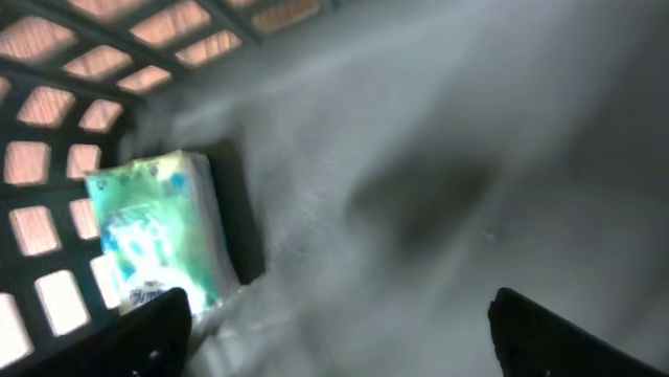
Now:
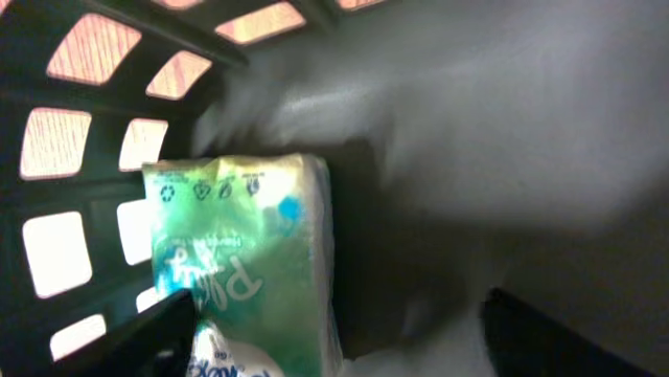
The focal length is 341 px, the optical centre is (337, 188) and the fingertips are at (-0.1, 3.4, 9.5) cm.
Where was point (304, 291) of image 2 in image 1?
[195, 228]
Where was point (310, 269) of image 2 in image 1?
[197, 215]
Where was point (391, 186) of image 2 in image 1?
[248, 165]
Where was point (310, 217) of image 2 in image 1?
[192, 184]
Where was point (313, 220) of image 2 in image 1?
[194, 186]
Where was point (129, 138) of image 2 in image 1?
[71, 157]
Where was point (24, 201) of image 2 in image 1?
[8, 199]
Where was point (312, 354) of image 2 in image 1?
[206, 267]
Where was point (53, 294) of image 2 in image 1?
[33, 254]
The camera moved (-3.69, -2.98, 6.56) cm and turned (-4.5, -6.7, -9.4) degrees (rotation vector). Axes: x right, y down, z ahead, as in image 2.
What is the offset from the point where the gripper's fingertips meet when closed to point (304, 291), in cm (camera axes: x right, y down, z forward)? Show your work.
Match in image 1: (195, 228)
Lens distortion: small
Corrected for the turn = (195, 228) rotated by (4.5, 6.7, 9.4) degrees = (238, 181)
Disparity in y = 181 - 291 = -110 px
Pixels from centre = 181 - 188 = -7 px
Depth = (focal length · move down - pixels from centre · move ahead) / disparity = (341 · (-2.98) - (-7) · 6.56) / (-110) = (-1016.18 - (-45.92)) / (-110) = -970.26 / (-110) = 8.8 cm
Right of the camera = (x - centre x) · depth / focal length = (304 - 337) · 8.8 / 341 = -0.9 cm
Down from the camera = (y - centre y) · depth / focal length = (291 - 188) · 8.8 / 341 = 2.7 cm
From the fingertips = (right, down, depth) - fingertips = (-0.9, 2.7, 8.8) - (-0.1, 3.4, 9.5) = (-0.8, -0.7, -0.7) cm
Between the fingers? yes
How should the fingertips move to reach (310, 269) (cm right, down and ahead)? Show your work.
Match in image 1: (197, 215)
Lens distortion: small
Corrected for the turn = (197, 215) rotated by (4.5, 6.7, 9.4) degrees = (241, 169)
Disparity in y = 169 - 269 = -100 px
Pixels from centre = 169 - 188 = -19 px
Depth = (focal length · move down - pixels from centre · move ahead) / disparity = (341 · (-2.98) - (-19) · 6.56) / (-100) = (-1016.18 - (-124.64)) / (-100) = -891.54 / (-100) = 8.9 cm
Right of the camera = (x - centre x) · depth / focal length = (310 - 337) · 8.9 / 341 = -0.7 cm
Down from the camera = (y - centre y) · depth / focal length = (269 - 188) · 8.9 / 341 = 2.1 cm
From the fingertips = (right, down, depth) - fingertips = (-0.7, 2.1, 8.9) - (-0.1, 3.4, 9.5) = (-0.6, -1.3, -0.6) cm
Between the fingers? maybe
